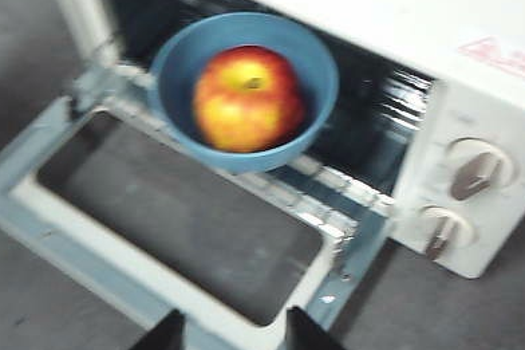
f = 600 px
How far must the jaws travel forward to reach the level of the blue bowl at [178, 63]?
About 31.3 cm.
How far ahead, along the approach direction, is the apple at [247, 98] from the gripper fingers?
26.1 cm along the approach axis.
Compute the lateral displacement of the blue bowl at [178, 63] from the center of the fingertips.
3.8 cm left, approximately.
